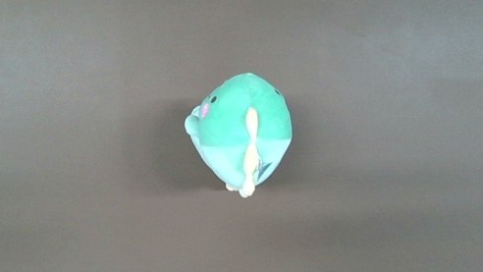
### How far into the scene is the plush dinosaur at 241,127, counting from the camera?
The plush dinosaur at 241,127 appears at a camera distance of 38.8 centimeters.

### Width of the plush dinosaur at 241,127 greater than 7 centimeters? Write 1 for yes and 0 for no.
1

